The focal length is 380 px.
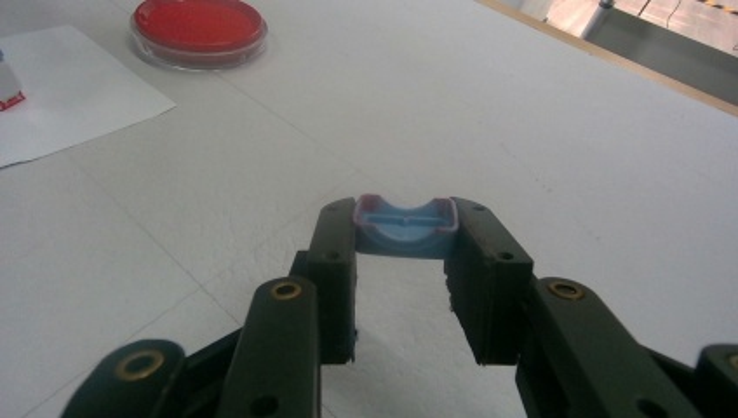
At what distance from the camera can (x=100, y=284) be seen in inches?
5.13

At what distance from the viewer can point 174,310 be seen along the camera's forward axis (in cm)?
13.0

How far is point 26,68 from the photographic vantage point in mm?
197

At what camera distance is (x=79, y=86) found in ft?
0.644

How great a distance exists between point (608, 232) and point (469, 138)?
0.297ft

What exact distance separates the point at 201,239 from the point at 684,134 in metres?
0.340

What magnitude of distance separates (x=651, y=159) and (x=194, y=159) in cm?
28.3

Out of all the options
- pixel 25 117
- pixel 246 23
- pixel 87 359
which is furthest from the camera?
pixel 246 23

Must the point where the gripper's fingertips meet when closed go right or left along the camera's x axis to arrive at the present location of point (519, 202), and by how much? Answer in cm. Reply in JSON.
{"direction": "right", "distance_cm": 7.1}

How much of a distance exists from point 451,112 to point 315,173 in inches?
4.25

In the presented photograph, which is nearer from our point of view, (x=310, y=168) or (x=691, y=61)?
(x=310, y=168)

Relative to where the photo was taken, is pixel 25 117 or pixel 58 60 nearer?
pixel 25 117

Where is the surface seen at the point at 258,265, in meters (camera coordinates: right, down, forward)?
(-0.043, 0.022, 0.147)

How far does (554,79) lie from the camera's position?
30.5 centimetres

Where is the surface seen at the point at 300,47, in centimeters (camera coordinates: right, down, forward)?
(-4.7, -11.2, 26.4)

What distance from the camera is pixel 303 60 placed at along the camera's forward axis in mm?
254

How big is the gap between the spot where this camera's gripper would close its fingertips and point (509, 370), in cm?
7.2

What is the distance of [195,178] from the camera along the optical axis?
0.170 meters

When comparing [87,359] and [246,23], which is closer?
[87,359]

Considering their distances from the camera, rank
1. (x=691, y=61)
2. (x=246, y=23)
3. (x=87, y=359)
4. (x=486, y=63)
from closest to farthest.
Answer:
(x=87, y=359) < (x=246, y=23) < (x=486, y=63) < (x=691, y=61)

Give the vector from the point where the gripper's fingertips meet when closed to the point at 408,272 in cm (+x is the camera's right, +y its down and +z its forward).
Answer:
(0.8, 2.0, 4.5)

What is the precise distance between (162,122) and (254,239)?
0.087 m

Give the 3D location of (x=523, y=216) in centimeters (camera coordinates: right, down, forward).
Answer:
(7.9, 0.4, 19.2)

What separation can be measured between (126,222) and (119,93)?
9.0 centimetres

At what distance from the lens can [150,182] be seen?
164 mm

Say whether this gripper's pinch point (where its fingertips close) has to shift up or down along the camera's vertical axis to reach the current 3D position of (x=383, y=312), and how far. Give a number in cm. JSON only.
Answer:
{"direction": "down", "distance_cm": 3.3}

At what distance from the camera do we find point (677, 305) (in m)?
0.172
